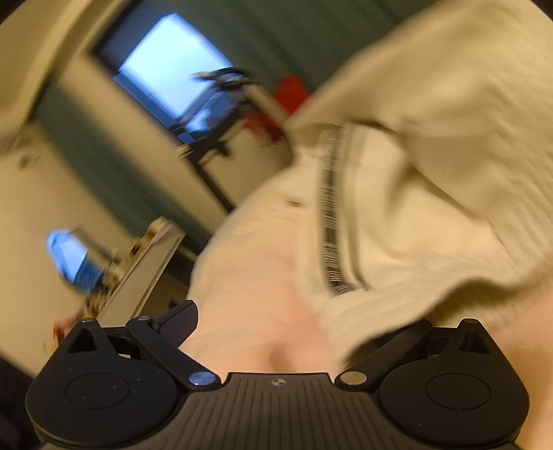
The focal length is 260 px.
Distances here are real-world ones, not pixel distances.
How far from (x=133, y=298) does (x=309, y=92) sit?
145.5 centimetres

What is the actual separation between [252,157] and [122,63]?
140.4 centimetres

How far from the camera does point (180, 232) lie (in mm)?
1662

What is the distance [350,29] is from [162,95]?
136.4cm

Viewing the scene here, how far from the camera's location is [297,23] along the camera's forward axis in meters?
1.108

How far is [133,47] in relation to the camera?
1.348m

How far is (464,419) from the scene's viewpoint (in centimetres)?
3.6

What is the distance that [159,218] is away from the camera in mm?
1756

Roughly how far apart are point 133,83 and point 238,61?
936 mm

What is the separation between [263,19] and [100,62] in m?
1.433

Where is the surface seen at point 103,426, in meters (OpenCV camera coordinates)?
(-0.038, 0.041, 0.035)

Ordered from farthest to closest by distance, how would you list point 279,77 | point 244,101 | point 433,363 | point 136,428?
point 279,77 → point 244,101 → point 433,363 → point 136,428

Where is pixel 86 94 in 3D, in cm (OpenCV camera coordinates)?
(-164.7, -123.6, 147.7)

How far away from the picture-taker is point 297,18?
42.90 inches

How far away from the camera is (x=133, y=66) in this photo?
143.5 centimetres

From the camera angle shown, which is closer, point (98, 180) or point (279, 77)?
point (279, 77)

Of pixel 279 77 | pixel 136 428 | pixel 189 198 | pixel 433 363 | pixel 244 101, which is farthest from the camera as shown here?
pixel 189 198

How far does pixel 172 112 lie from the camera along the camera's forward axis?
1587 mm

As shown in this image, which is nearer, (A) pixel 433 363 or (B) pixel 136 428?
(B) pixel 136 428

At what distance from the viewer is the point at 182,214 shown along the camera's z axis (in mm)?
1719

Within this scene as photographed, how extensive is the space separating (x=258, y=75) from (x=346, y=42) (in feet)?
1.857

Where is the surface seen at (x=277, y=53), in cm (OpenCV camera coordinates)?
(-1.1, -108.7, 122.4)
